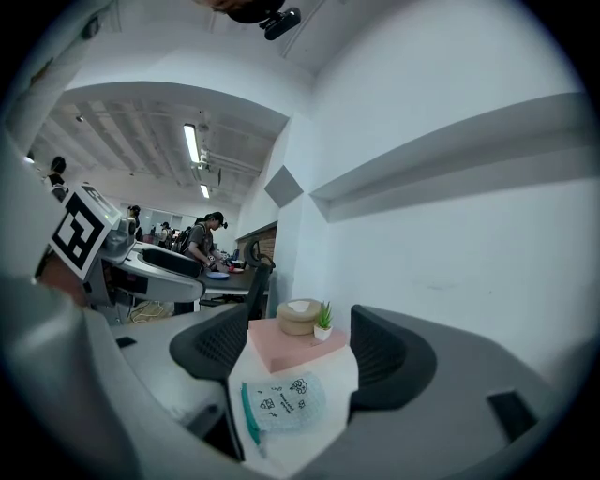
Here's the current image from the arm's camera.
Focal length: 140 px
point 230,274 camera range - 173 centimetres.
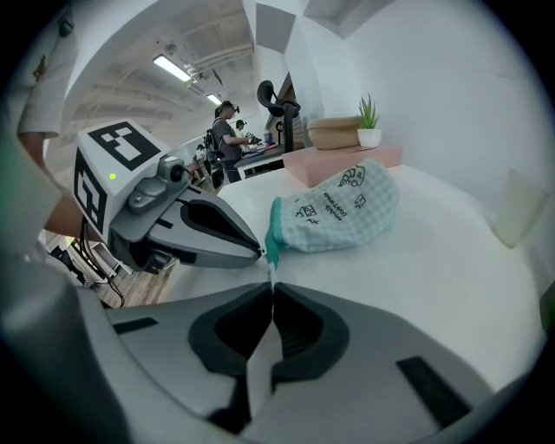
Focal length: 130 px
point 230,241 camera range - 12 centimetres.
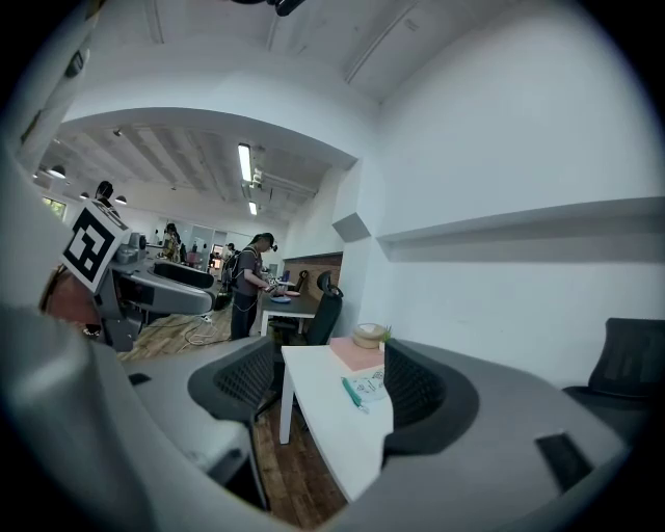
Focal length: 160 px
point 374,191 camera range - 109 centimetres.
